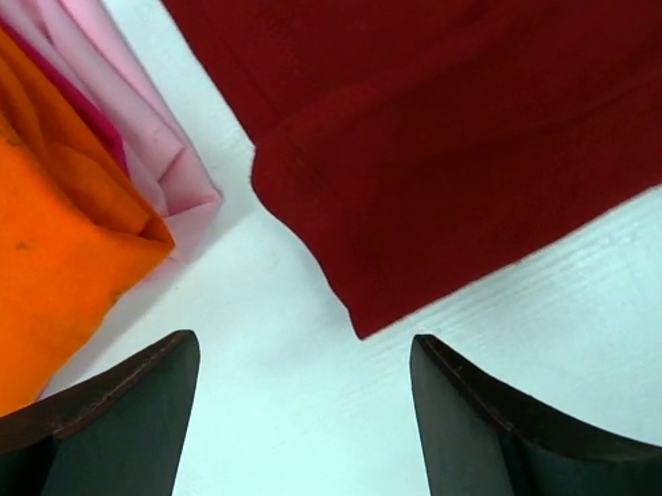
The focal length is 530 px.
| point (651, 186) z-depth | 8 inches |
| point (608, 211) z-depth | 8 inches |
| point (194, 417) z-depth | 12 inches |
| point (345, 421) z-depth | 11 inches |
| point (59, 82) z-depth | 9 inches |
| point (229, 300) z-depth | 11 inches |
